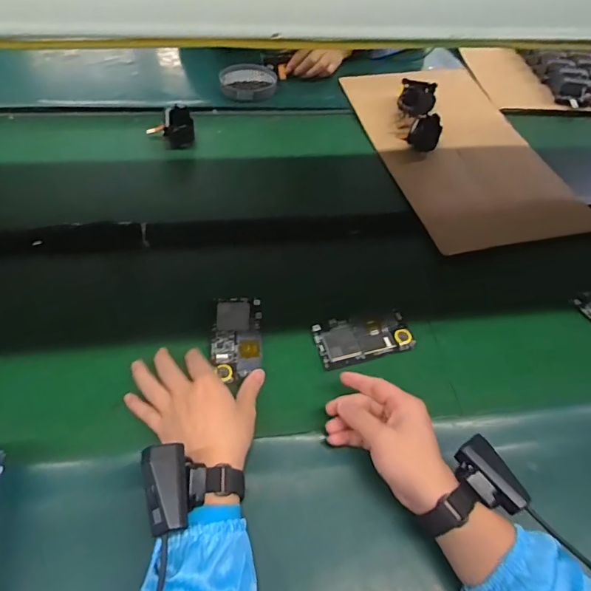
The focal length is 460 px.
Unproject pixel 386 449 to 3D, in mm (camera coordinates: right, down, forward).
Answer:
(86, 145, 430)

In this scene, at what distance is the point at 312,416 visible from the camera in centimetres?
52.1

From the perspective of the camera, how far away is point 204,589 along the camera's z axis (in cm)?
35.3

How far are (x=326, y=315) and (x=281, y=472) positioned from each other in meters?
0.281

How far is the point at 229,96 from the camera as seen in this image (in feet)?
2.904

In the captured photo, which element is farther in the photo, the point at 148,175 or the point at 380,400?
the point at 148,175

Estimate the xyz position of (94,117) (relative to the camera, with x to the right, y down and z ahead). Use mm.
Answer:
(-378, -334, 859)

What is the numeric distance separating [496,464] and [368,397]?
0.444ft

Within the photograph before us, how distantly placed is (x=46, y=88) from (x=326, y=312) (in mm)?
716

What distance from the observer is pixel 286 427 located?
513mm

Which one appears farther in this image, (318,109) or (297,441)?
(318,109)

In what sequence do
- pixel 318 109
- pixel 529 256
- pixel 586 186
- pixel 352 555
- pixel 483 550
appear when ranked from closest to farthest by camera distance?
pixel 483 550 < pixel 352 555 < pixel 529 256 < pixel 318 109 < pixel 586 186

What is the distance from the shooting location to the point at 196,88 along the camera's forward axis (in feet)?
2.896

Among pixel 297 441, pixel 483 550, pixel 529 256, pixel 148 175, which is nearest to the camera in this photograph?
pixel 483 550

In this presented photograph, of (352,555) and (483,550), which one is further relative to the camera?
(352,555)

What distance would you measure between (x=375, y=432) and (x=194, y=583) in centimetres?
19.8

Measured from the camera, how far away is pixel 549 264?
2.207 ft

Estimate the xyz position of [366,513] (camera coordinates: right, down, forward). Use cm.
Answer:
(7.2, 21.9, 45.9)

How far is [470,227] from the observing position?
779mm

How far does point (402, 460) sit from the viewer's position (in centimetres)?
42.4

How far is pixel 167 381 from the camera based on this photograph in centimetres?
50.1

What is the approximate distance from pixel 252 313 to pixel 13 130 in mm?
609

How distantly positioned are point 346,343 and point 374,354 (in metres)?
0.037
